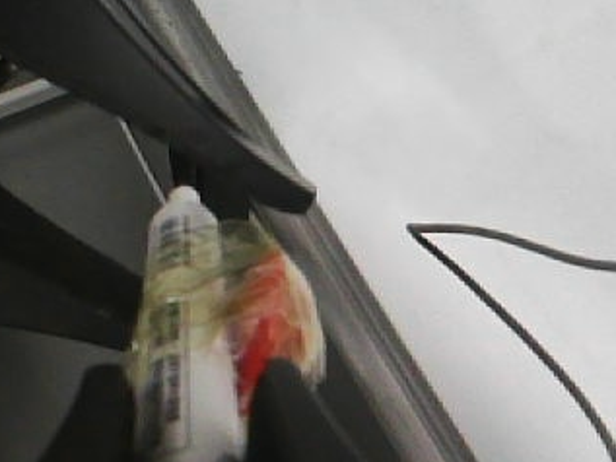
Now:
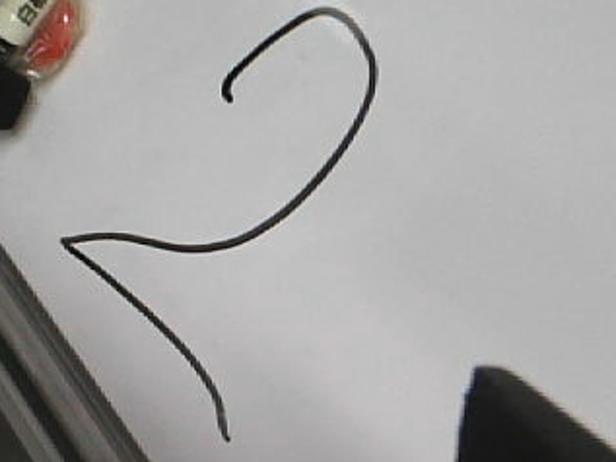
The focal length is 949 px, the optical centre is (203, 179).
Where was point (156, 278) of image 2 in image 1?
[539, 293]
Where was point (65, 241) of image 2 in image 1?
[412, 228]
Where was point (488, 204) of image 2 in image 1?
out of view
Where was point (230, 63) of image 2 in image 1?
out of view
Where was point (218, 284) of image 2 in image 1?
out of view
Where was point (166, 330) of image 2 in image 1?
[549, 360]
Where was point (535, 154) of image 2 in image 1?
out of view
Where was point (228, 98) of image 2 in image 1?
out of view
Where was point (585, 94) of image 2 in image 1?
out of view
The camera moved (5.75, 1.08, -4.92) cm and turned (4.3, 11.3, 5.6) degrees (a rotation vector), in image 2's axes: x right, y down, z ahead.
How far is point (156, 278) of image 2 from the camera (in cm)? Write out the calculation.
Match in image 1: (539, 293)
Lens distortion: small
Corrected for the turn = (539, 293) rotated by (-4.3, -11.3, -5.6) degrees = (355, 335)
Shift in x = 355 - 156 = 199 px
Pixels from centre = 355 - 203 = 152 px
Depth = (focal length · move right - pixels from centre · move ahead) / shift = (949 · 5.75 - 152 · (-4.92)) / 199 = (5456.75 - (-747.84)) / 199 = 6204.59 / 199 = 31.2 cm
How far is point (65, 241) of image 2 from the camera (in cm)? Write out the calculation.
Match in image 1: (412, 228)
Lens distortion: small
Corrected for the turn = (412, 228) rotated by (-4.3, -11.3, -5.6) degrees = (230, 287)
Shift in x = 230 - 65 = 165 px
Pixels from centre = 230 - 203 = 27 px
Depth = (focal length · move right - pixels from centre · move ahead) / shift = (949 · 5.75 - 27 · (-4.92)) / 165 = (5456.75 - (-132.84)) / 165 = 5589.59 / 165 = 33.9 cm
